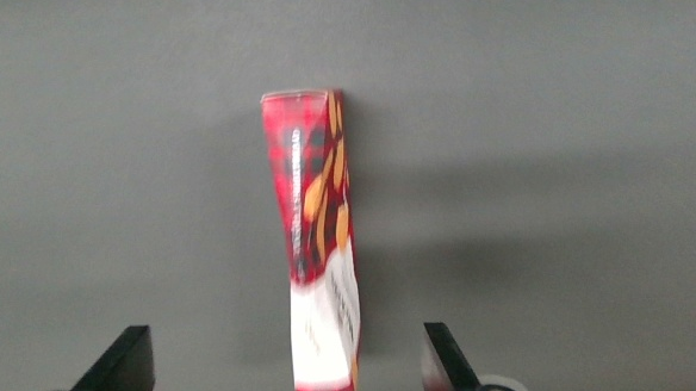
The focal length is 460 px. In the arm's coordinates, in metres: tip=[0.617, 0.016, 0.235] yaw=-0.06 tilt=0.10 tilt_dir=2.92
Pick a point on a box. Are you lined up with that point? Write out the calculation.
Box: pixel (319, 244)
Spot straight below the gripper: (316, 236)
Error right in the picture ≈ 0.001 m
Error up in the picture ≈ -0.008 m
Picture right, in the arm's axes = (cos(yaw), sin(yaw)) = (cos(-0.06), sin(-0.06)) = (0.998, -0.060)
Picture up, in the arm's axes = (-sin(yaw), cos(yaw)) = (0.060, 0.998)
Move = error right * picture right + error up * picture up = 0.001 * (0.998, -0.060) + (-0.008) * (0.060, 0.998) = (0.001, -0.008) m
New position = tip + move = (0.617, 0.016) + (0.001, -0.008) = (0.618, 0.008) m
Length of the move = sqrt(0.001^2 + (-0.008)^2) = 0.008 m
Lined up (within 0.02 m)? 0.008 < 0.02, so yes
